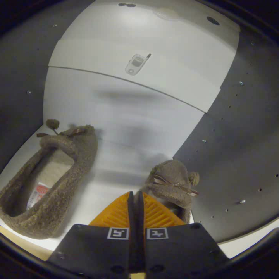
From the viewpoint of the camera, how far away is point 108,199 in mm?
166

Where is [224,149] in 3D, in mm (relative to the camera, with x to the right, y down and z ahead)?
(142, 18, 177)

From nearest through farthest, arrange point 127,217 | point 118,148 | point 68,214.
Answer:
point 127,217 < point 68,214 < point 118,148

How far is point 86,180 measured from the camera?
0.178 meters

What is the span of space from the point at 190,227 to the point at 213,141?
0.193m

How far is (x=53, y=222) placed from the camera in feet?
0.230

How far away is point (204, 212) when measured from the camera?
0.160 metres

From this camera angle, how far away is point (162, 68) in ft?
0.636

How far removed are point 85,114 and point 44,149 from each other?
0.131 m

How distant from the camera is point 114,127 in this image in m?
0.263

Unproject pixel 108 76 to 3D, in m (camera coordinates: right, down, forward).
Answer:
(-0.055, -0.129, 0.197)

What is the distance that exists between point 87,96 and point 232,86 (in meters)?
0.287

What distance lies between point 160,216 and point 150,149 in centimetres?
22.5

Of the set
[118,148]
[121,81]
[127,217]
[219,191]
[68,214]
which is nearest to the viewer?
[127,217]

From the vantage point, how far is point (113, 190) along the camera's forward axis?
0.182 meters

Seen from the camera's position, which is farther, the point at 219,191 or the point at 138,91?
the point at 138,91

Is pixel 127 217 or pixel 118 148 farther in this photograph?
pixel 118 148

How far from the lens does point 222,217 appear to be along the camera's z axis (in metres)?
0.122

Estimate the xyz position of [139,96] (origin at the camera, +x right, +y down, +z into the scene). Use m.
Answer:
(0.000, -0.092, 0.226)

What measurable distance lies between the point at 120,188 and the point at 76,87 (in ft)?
0.731

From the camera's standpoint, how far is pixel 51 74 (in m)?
0.172

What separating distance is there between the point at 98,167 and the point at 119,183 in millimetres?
49
